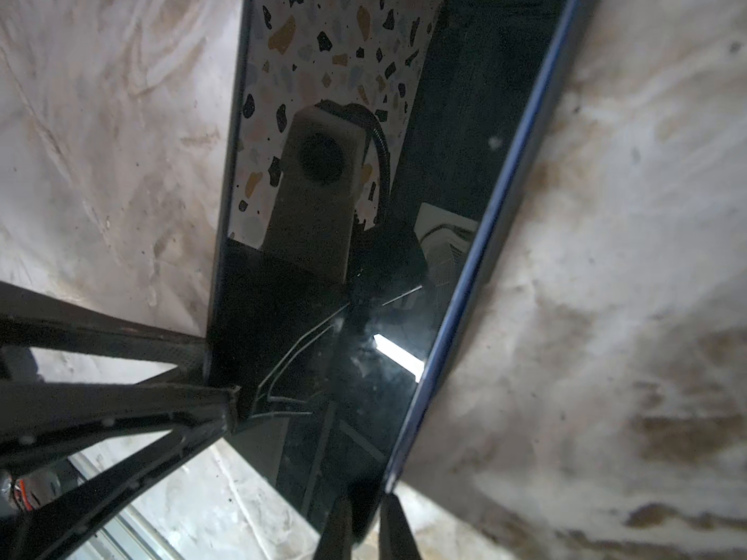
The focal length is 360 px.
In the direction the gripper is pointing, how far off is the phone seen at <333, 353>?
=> 0.7 in
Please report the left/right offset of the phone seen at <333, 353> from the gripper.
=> Left 0.3 in
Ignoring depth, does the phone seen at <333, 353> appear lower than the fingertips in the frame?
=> No
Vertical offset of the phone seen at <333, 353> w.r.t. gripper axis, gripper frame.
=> Up 1.4 in
